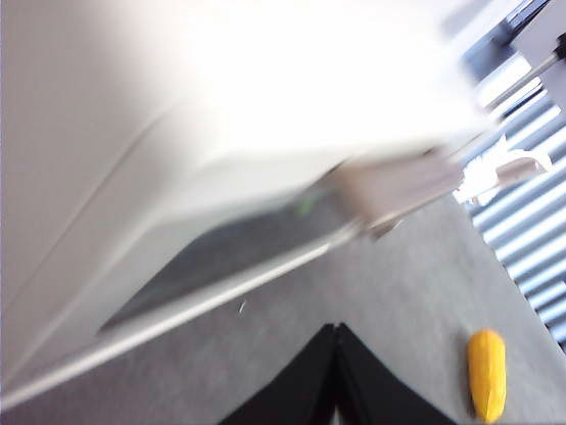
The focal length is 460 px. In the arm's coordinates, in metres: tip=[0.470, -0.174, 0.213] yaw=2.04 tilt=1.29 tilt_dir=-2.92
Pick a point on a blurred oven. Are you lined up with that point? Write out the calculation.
Blurred oven: at (255, 152)
Where the gripper would land if lowered straight down: below the image
Gap right in the image ≈ -0.045 m
Gap up in the image ≈ 0.027 m
Image right, in the arm's axes = (cos(yaw), sin(yaw)) = (cos(2.04), sin(2.04)) = (-0.452, 0.892)
Image up, in the arm's axes = (-sin(yaw), cos(yaw)) = (-0.892, -0.452)
Move = gap right · image right + gap up · image up = -0.045 · (-0.452, 0.892) + 0.027 · (-0.892, -0.452) = (-0.004, -0.052) m
New position = tip + move = (0.470, -0.174) + (-0.004, -0.052) = (0.466, -0.226) m
Distance to move = √((-0.004)² + (-0.052)²) = 0.052 m
Lined up (within 0.02 m)? 0.052 ≥ 0.02, so no
